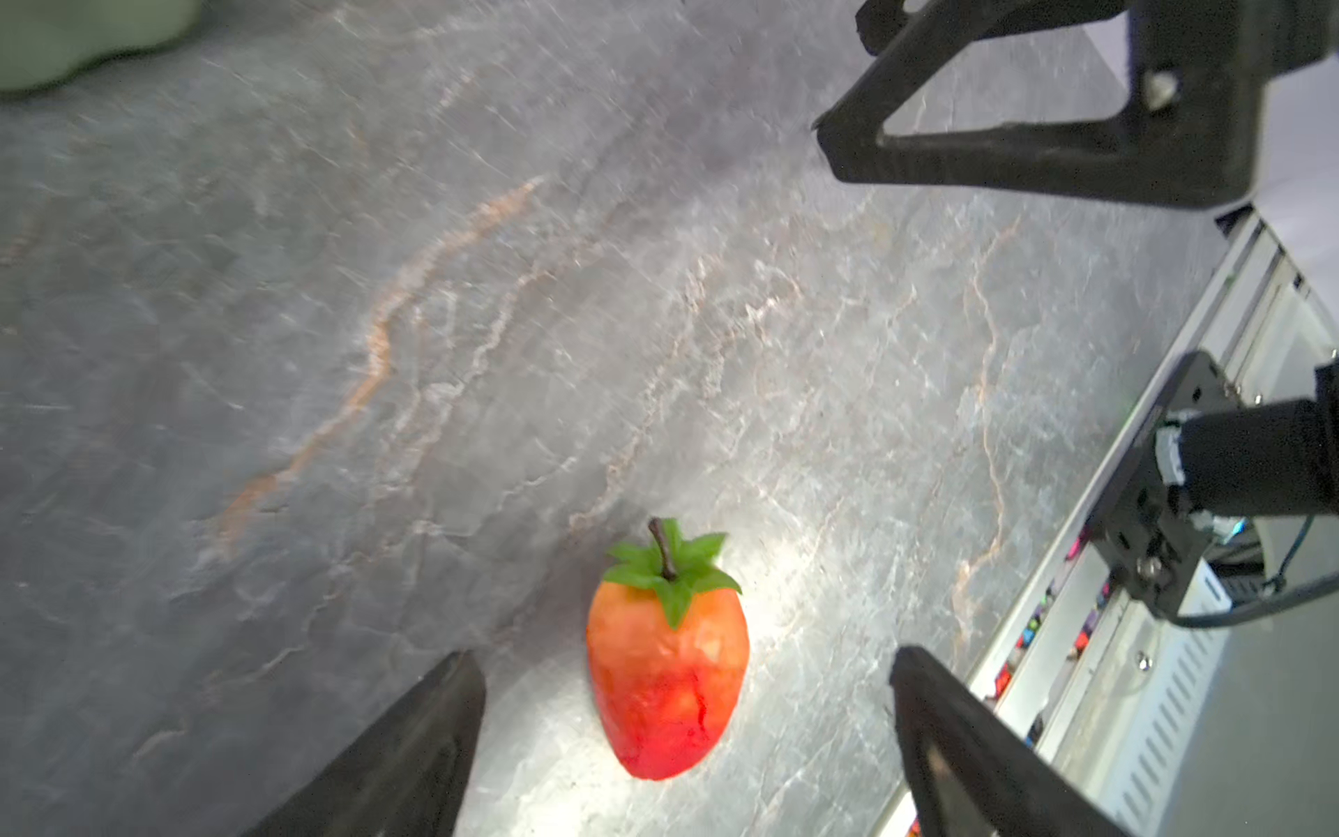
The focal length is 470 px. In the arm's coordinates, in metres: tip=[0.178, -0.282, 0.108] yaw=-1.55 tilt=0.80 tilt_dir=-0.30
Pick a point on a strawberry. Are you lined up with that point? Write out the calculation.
Strawberry: pixel (667, 674)
Spot straight below the gripper: (617, 641)
Gap right in the image ≈ 0.014 m
Gap up in the image ≈ -0.008 m
Image right, in the arm's axes = (cos(yaw), sin(yaw)) = (cos(-1.55), sin(-1.55)) = (0.021, -1.000)
Image up, in the arm's axes = (-sin(yaw), cos(yaw)) = (1.000, 0.021)
Move = gap right × image right + gap up × image up = 0.014 × (0.021, -1.000) + (-0.008) × (1.000, 0.021) = (-0.008, -0.014) m
Goal = tip + move = (0.178, -0.282) + (-0.008, -0.014) = (0.170, -0.296) m
Distance to move = √((-0.008)² + (-0.014)²) = 0.016 m
Lined up (within 0.02 m)? 0.016 < 0.02, so yes
